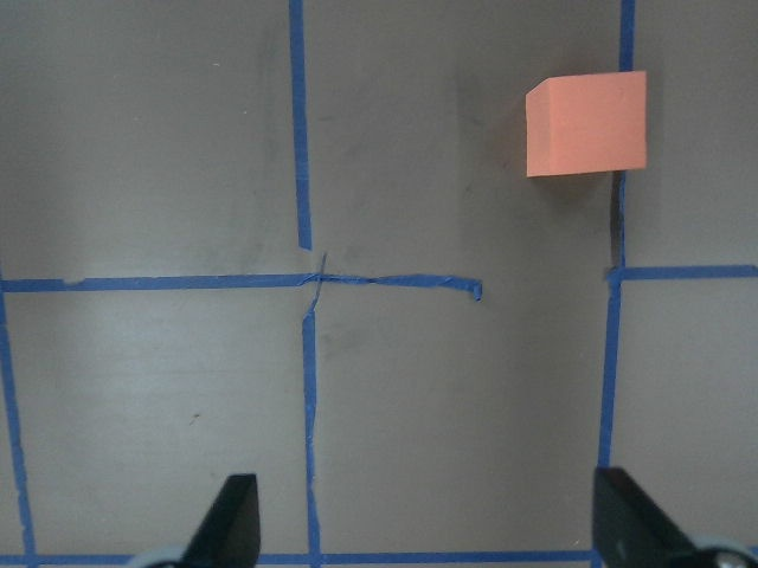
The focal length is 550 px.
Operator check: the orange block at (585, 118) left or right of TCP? Right.
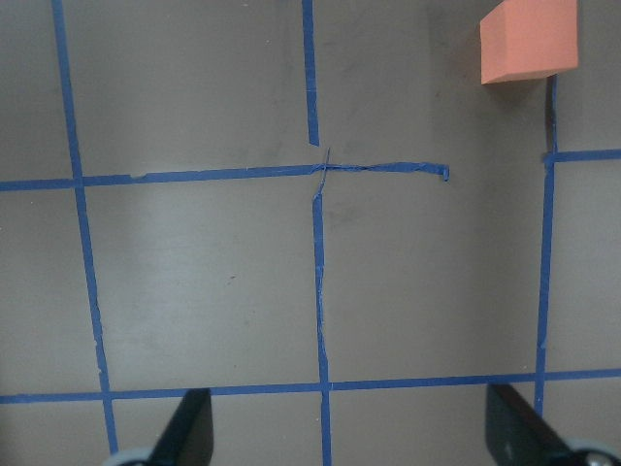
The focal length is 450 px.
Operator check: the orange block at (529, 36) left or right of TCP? Right.
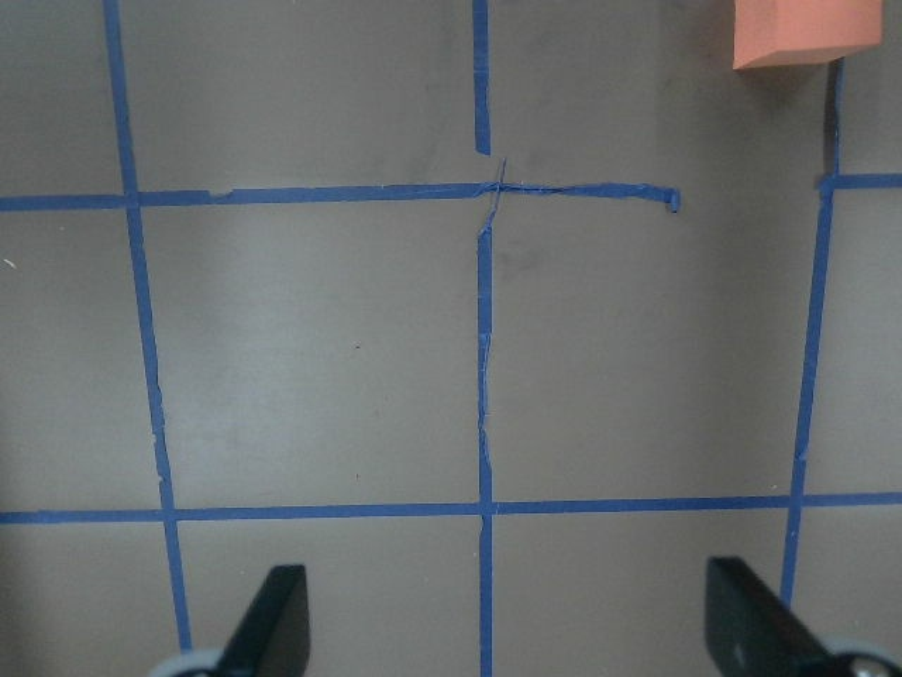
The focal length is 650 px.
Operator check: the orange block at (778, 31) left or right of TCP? Right.
